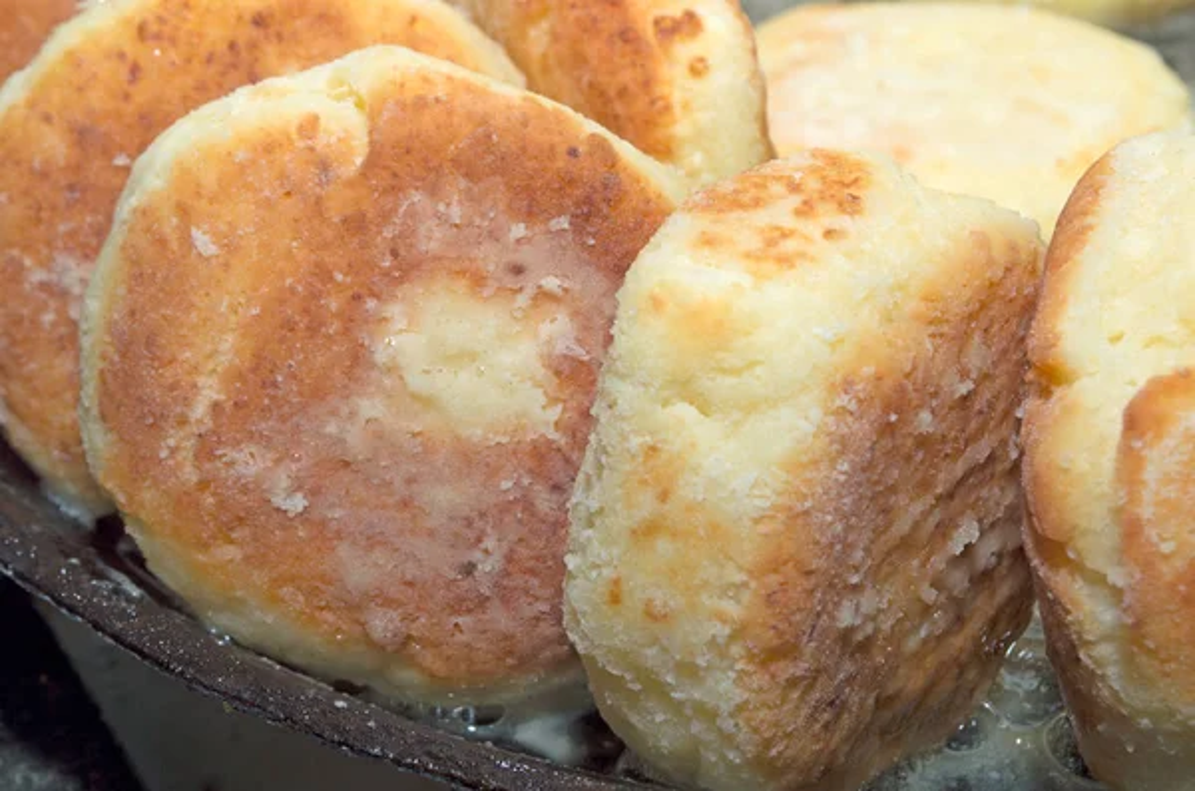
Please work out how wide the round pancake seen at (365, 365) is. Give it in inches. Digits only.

2.6

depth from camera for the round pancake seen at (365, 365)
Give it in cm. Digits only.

22.2

